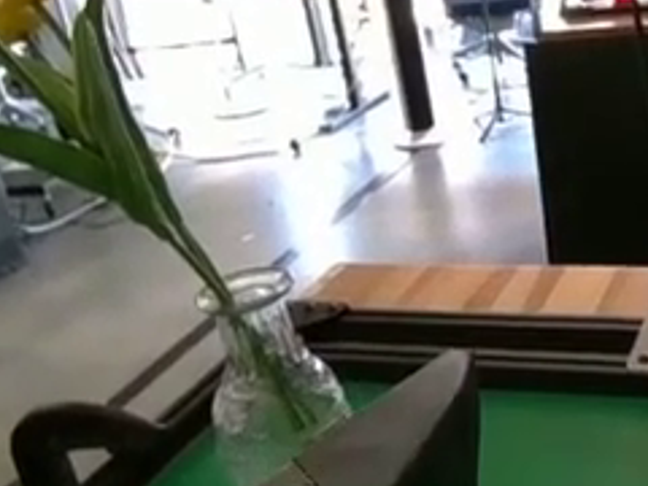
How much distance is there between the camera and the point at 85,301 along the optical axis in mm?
3240

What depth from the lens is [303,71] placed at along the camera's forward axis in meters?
5.129

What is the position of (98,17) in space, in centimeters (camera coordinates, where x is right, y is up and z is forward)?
(-9.6, 10.1, 42.7)

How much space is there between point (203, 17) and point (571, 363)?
16.268 ft

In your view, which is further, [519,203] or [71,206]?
[71,206]

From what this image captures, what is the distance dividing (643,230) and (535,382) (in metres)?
1.231

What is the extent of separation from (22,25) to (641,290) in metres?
0.445

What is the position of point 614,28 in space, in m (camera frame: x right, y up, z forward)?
(0.547, 0.412, 1.591)

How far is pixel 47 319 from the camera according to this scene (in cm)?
315.6

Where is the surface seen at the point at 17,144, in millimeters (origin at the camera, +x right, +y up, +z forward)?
(-121, 41, 402)

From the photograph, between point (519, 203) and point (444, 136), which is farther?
point (444, 136)

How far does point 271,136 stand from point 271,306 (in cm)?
423.0

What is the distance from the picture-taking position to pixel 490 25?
4.071 m

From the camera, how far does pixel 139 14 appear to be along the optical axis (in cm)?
538.2

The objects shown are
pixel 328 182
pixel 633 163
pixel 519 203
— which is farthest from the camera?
pixel 328 182

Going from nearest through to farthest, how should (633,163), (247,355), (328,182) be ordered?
(247,355) → (633,163) → (328,182)

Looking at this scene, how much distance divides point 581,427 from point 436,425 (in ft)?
1.505

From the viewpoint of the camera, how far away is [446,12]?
424.8 centimetres

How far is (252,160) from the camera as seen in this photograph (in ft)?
14.606

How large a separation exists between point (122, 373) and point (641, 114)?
1.683 metres

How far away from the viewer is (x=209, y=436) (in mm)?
607

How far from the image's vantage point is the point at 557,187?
1738mm
